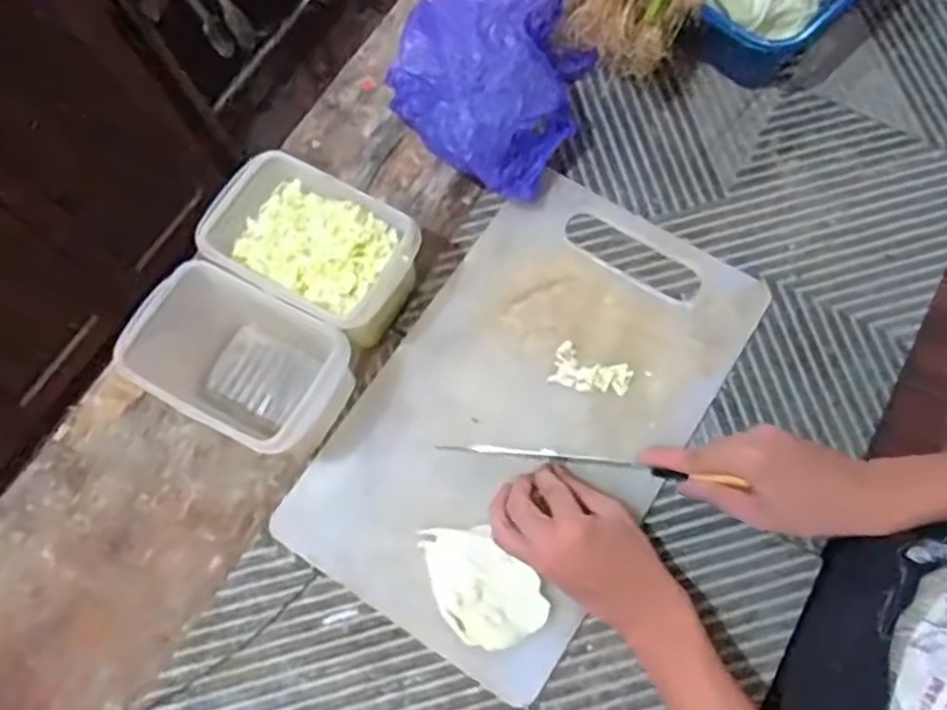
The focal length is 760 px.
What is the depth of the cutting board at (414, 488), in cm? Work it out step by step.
Opposite edges: (657, 228), (393, 624)
Physical span: about 39.6 cm
Span in pixels = sqrt((657 - 393)^2 + (624 - 228)^2) = 476 px
Depth = focal length * physical span / span in pixels = 760 * 39.6 / 476 = 63.2 cm
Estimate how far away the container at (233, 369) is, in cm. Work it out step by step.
Opposite edges: (135, 311), (337, 416)
Physical span: about 18.3 cm
Span in pixels = sqrt((337 - 135)^2 + (416 - 311)^2) = 228 px
Depth = focal length * physical span / span in pixels = 760 * 18.3 / 228 = 61.0 cm
